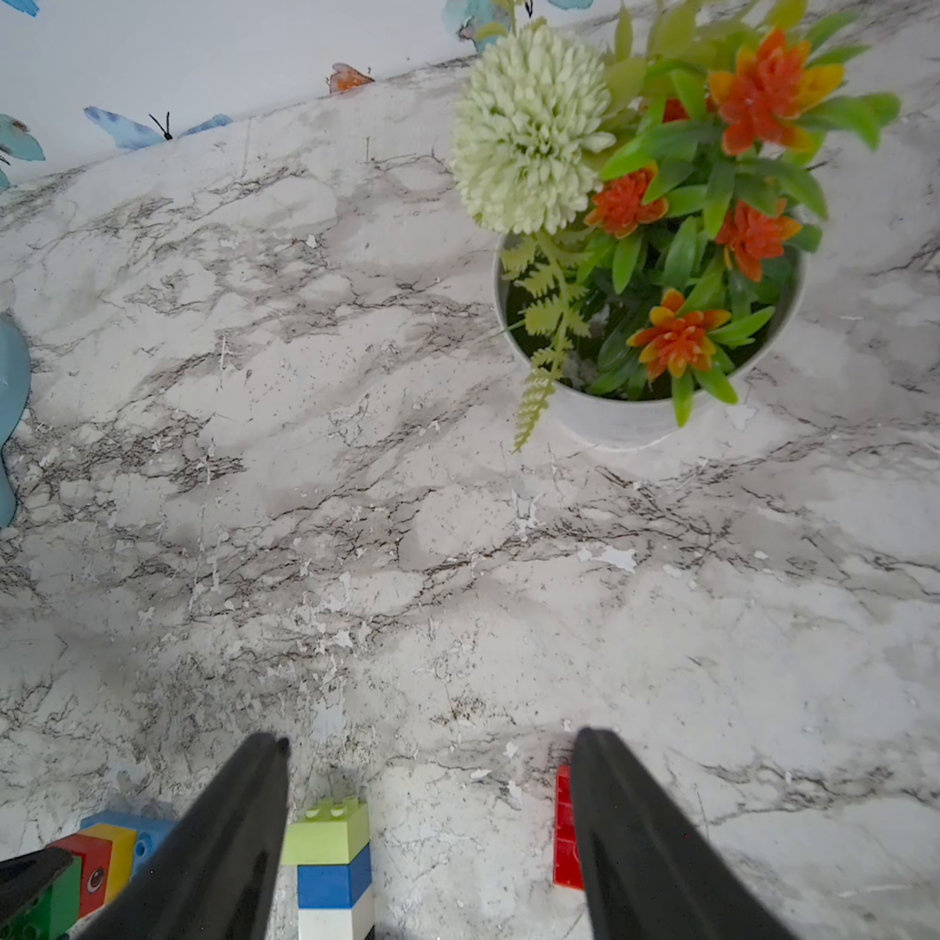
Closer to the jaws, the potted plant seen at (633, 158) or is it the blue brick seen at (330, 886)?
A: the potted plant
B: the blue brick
A
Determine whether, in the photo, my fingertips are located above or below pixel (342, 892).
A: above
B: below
A
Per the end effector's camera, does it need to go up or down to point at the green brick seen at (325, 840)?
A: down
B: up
A
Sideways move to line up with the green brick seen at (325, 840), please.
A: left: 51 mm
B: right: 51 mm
A
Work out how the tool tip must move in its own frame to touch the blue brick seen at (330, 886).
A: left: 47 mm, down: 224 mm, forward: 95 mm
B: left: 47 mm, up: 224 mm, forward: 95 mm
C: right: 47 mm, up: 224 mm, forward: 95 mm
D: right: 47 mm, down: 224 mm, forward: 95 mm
A
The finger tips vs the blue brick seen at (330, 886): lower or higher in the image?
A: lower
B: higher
B
